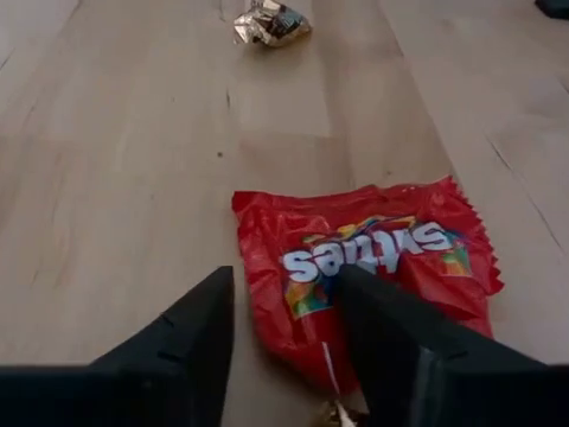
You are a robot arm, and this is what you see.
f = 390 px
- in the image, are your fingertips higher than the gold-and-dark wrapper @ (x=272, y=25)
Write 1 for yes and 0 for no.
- 0.
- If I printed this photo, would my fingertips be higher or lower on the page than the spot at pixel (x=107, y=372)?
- In the photo, the fingertips appear higher than the spot at pixel (x=107, y=372).
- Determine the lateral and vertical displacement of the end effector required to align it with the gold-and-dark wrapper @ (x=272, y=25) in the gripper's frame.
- In the end effector's frame, pointing the fingers straight at the gold-and-dark wrapper @ (x=272, y=25) calls for a shift of 0.2 cm to the right and 8.0 cm up.
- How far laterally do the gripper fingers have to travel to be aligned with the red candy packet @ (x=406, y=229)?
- The side offset from the fingertips to the red candy packet @ (x=406, y=229) works out to 3.4 cm to the right.
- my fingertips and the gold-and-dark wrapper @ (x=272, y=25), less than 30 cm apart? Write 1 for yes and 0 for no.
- 1
